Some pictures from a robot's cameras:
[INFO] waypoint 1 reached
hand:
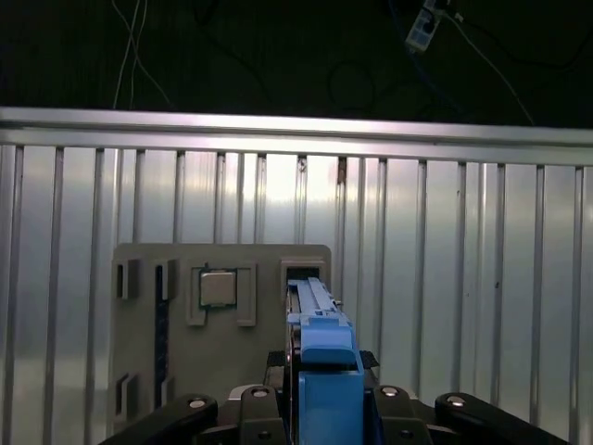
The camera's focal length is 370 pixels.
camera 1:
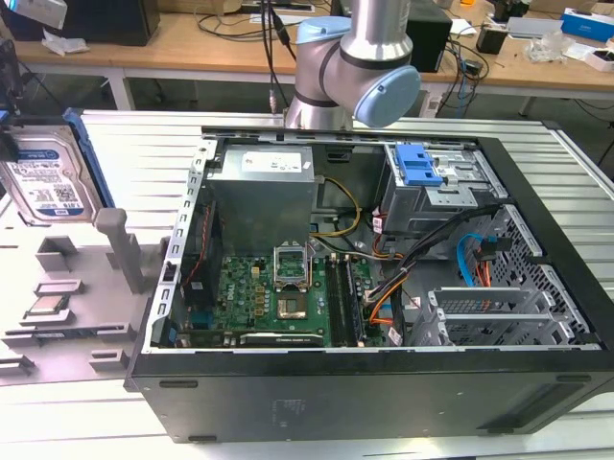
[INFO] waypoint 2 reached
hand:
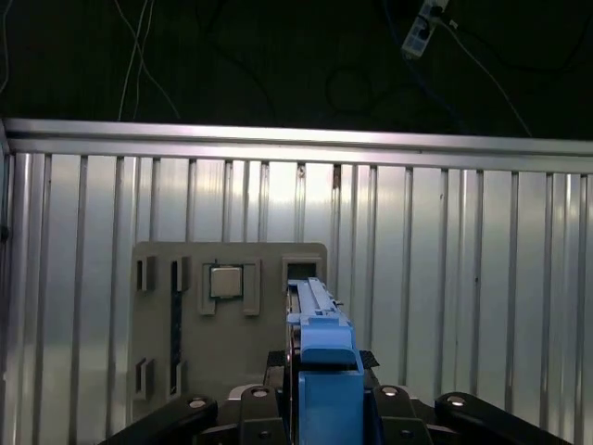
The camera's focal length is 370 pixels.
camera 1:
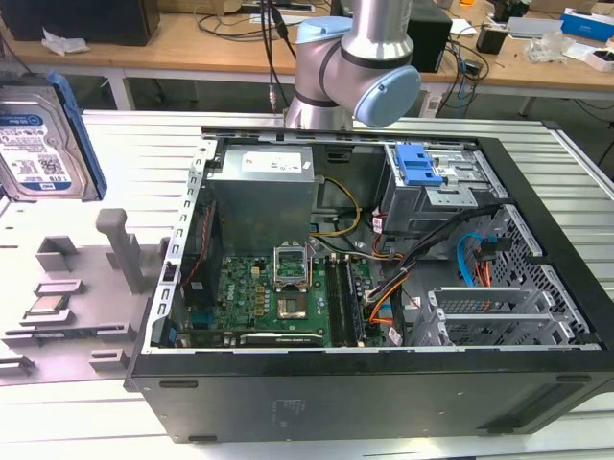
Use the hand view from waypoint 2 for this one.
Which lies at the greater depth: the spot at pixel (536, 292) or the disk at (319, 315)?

the spot at pixel (536, 292)

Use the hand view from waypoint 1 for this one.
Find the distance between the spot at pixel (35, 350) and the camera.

358 millimeters

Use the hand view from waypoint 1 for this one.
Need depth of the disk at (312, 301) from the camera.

183 millimeters

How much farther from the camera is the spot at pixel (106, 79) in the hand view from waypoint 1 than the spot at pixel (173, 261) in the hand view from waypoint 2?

831 millimeters

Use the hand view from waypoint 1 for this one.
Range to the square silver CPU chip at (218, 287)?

343 millimeters

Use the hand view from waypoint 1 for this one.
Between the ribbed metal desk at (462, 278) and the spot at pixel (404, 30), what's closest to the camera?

the ribbed metal desk at (462, 278)

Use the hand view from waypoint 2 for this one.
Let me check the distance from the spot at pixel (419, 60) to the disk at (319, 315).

1333 millimeters

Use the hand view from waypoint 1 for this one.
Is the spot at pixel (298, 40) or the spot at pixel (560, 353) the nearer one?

the spot at pixel (560, 353)

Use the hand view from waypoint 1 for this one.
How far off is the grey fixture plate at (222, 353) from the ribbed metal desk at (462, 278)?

247 millimeters

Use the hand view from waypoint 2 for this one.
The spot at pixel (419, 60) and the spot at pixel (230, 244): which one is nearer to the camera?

the spot at pixel (230, 244)

